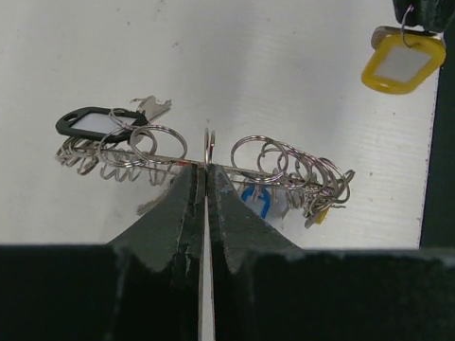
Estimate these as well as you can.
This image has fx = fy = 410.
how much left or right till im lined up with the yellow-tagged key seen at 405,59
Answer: Roughly 7.2 cm to the right for the yellow-tagged key seen at 405,59.
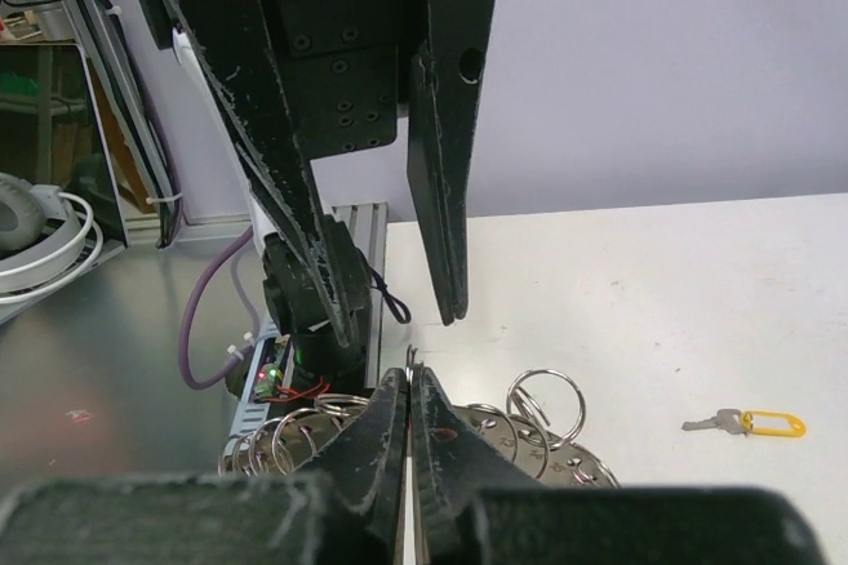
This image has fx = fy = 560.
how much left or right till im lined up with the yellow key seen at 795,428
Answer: Roughly 30.5 cm to the right for the yellow key seen at 795,428.
